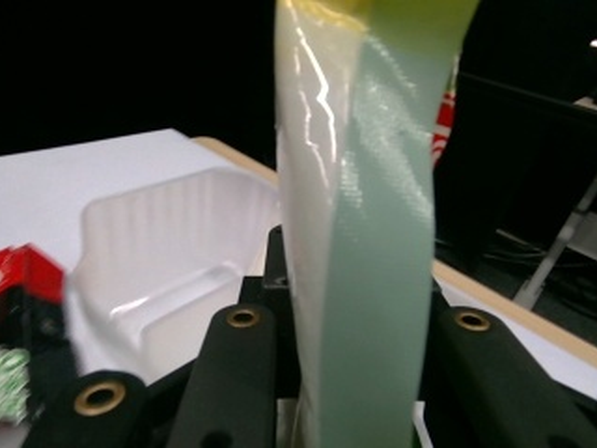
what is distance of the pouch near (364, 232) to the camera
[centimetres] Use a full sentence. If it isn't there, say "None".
From the lens, the pouch near (364, 232) is about 5.9 centimetres away.
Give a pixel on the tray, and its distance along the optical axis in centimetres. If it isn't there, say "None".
(168, 262), 31.2 centimetres
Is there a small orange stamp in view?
no
